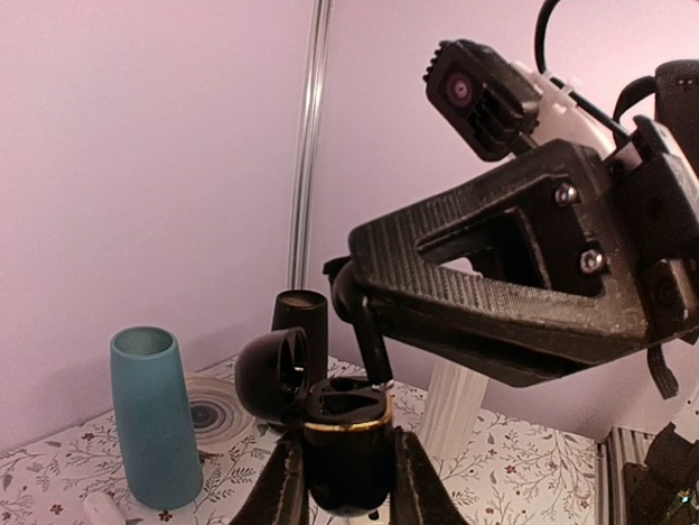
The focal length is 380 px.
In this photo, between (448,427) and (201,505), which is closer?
(201,505)

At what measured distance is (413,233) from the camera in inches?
3.49

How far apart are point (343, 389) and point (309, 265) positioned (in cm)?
78.1

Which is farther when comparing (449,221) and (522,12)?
(522,12)

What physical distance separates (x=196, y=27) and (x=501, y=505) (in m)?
0.835

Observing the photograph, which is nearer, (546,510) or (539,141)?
(539,141)

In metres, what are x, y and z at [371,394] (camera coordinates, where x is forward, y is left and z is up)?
(0.086, -0.005, -0.031)

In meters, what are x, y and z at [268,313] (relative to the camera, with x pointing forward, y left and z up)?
(0.825, 0.179, -0.113)

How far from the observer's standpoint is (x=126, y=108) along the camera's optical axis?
0.445 metres

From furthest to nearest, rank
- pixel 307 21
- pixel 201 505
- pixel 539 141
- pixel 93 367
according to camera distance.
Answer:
pixel 307 21 > pixel 93 367 > pixel 201 505 > pixel 539 141

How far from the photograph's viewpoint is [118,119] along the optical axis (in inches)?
17.31

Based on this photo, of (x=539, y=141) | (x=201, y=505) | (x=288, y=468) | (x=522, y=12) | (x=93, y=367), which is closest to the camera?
(x=288, y=468)

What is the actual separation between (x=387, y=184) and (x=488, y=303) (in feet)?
2.208

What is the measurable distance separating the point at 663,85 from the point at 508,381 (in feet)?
0.514

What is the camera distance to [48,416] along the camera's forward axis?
1.342 feet

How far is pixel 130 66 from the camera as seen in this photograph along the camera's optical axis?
0.430 meters

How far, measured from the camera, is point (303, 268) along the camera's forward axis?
86.6 cm

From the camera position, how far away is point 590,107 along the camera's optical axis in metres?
0.124

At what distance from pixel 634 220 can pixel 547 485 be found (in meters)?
0.531

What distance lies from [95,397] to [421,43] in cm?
84.2

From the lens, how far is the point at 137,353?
35.5 centimetres

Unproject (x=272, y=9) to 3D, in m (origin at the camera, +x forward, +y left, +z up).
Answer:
(0.622, 0.149, 0.491)

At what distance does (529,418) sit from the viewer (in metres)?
0.657
